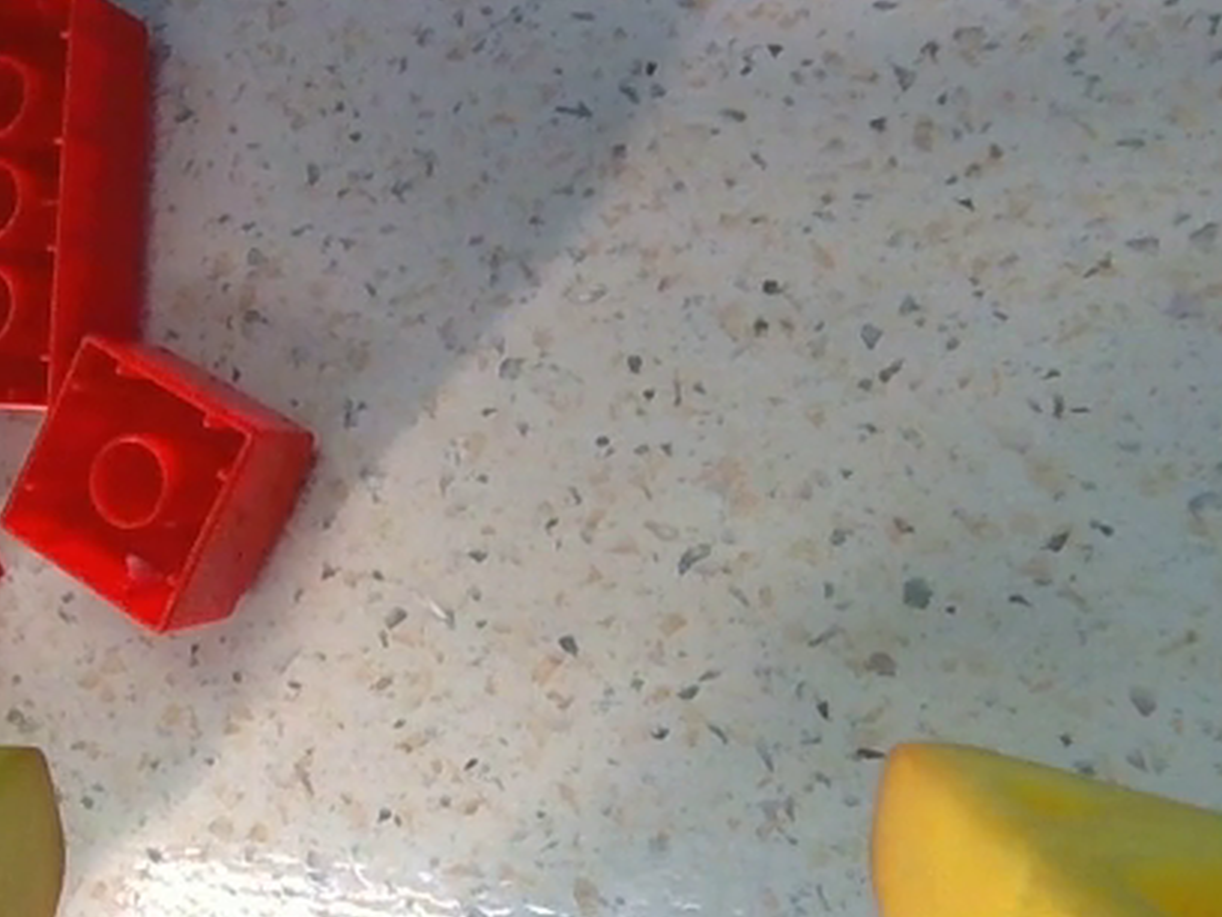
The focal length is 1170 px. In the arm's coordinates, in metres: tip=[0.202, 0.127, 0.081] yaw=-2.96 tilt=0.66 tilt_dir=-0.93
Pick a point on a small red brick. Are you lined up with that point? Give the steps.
Small red brick: at (150, 482)
Where the gripper would land if lowered vertically: (632, 682)
Gap right in the picture: about -0.063 m
Gap up in the picture: about 0.028 m
Picture right, in the arm's axes = (cos(yaw), sin(yaw)) = (cos(-2.96), sin(-2.96)) = (-0.984, -0.181)
Picture up, in the arm's axes = (-sin(yaw), cos(yaw)) = (0.181, -0.984)
Move = gap right * picture right + gap up * picture up = -0.063 * (-0.984, -0.181) + 0.028 * (0.181, -0.984) = (0.067, -0.016) m
Target = tip + move = (0.202, 0.127) + (0.067, -0.016) = (0.269, 0.111) m
Length of the move = sqrt(0.067^2 + (-0.016)^2) = 0.069 m
Lined up (within 0.02 m)? 0.069 >= 0.02, so no
